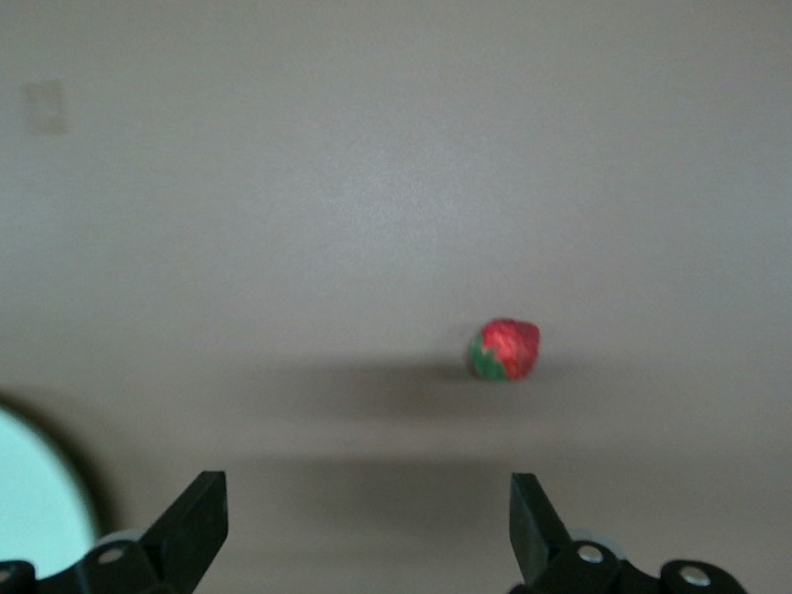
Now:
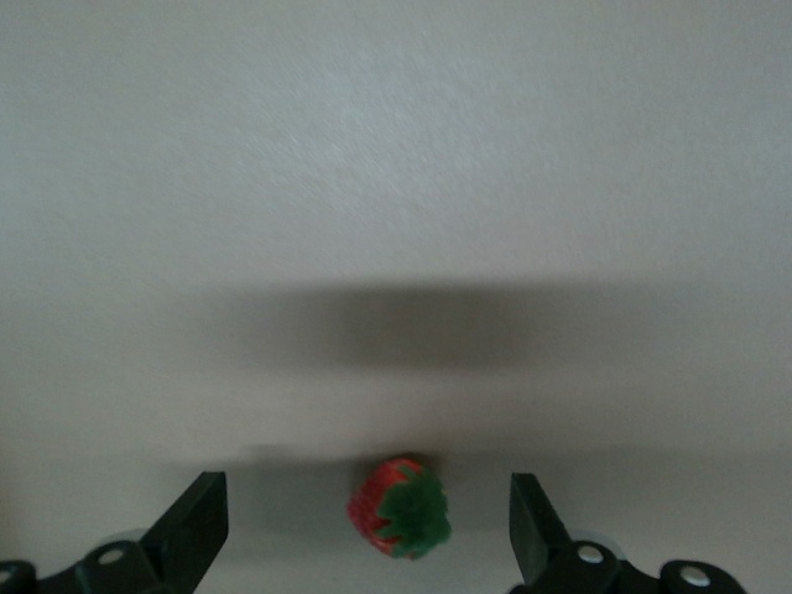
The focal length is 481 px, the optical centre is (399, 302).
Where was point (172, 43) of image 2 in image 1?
[317, 229]
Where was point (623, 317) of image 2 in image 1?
[590, 408]
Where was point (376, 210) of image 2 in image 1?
[437, 335]
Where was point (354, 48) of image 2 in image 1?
[428, 238]
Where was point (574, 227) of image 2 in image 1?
[559, 350]
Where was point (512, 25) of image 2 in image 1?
[523, 230]
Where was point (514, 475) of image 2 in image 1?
on the gripper
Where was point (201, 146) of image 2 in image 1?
[329, 290]
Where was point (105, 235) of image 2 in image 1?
[261, 342]
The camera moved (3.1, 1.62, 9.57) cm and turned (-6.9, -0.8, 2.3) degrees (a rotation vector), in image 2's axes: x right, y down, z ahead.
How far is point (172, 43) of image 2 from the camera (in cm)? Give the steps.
Match in image 1: (317, 229)
Lens distortion: small
With the camera's turn undone = (317, 229) rotated by (6.9, 0.8, -2.3) degrees = (318, 172)
Shift in x = 318 - 172 = 146 px
Pixels from centre = 318 - 399 = -81 px
Depth = (focal length · move right - pixels from centre · move ahead) / shift = (481 · 3.1 - (-81) · 9.57) / 146 = (1491.1 - (-775.17)) / 146 = 2266.27 / 146 = 15.5 cm
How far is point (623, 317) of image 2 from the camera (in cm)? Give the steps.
Match in image 1: (590, 408)
Lens distortion: small
With the camera's turn undone = (590, 408) rotated by (6.9, 0.8, -2.3) degrees = (597, 341)
Shift in x = 597 - 623 = -26 px
Pixels from centre = 597 - 399 = 198 px
Depth = (focal length · move right - pixels from centre · move ahead) / shift = (481 · 3.1 - 198 · 9.57) / (-26) = (1491.1 - 1894.86) / (-26) = -403.76 / (-26) = 15.5 cm
